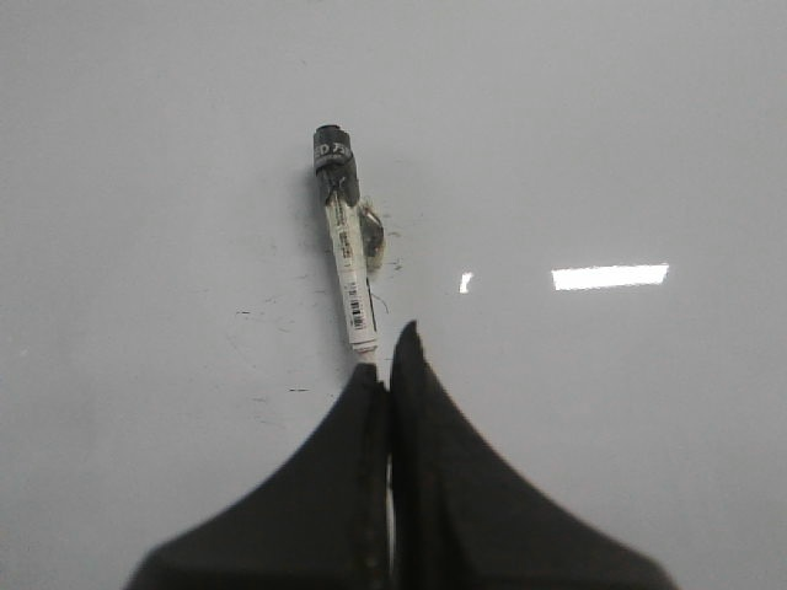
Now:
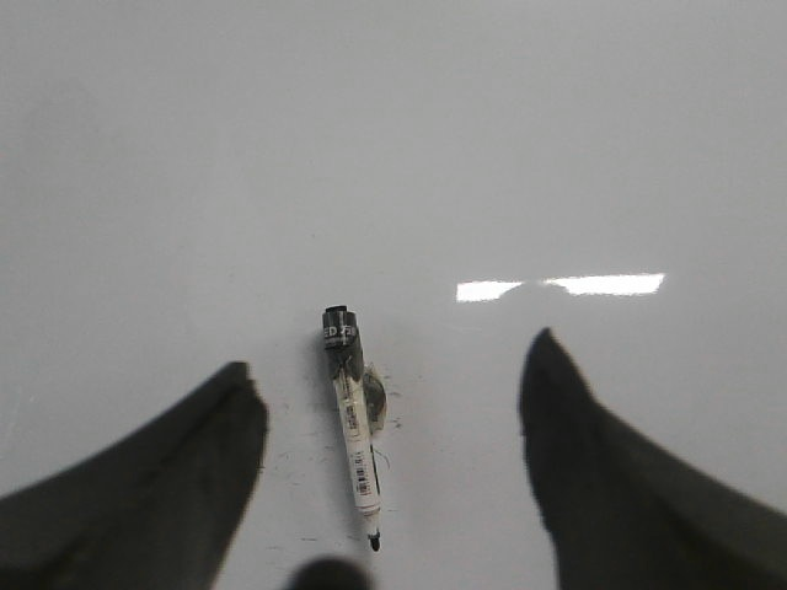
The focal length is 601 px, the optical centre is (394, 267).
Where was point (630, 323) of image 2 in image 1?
[658, 155]
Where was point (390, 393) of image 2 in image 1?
[389, 233]
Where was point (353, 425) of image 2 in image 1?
[347, 254]
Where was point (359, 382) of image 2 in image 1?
[354, 209]
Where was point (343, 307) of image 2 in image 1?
[336, 127]
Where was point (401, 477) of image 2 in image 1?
[401, 323]
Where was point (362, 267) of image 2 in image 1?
[358, 97]
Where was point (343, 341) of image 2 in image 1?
[336, 159]
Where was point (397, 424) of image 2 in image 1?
[397, 266]
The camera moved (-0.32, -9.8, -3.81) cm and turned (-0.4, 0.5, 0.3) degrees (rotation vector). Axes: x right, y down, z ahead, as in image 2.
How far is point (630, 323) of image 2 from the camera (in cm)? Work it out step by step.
Match in image 1: (658, 155)
Lens distortion: small
Without the rotation = (658, 155) rotated by (0.4, -0.5, -0.3) degrees = (652, 150)
Parallax in y = 150 - 323 = -173 px
Pixels from centre = 150 - 267 = -117 px
Depth = (focal length * move down - pixels from centre * move ahead) / parallax = (601 * (-9.8) - (-117) * (-3.81)) / (-173) = (-5889.8 - 445.77) / (-173) = -6335.57 / (-173) = 36.6 cm
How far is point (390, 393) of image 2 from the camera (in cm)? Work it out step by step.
Match in image 1: (389, 233)
Lens distortion: small
Without the rotation = (389, 233) rotated by (0.4, -0.5, -0.3) degrees = (384, 229)
Parallax in y = 229 - 393 = -164 px
Pixels from centre = 229 - 267 = -38 px
Depth = (focal length * move down - pixels from centre * move ahead) / parallax = (601 * (-9.8) - (-38) * (-3.81)) / (-164) = (-5889.8 - 144.78) / (-164) = -6034.58 / (-164) = 36.8 cm
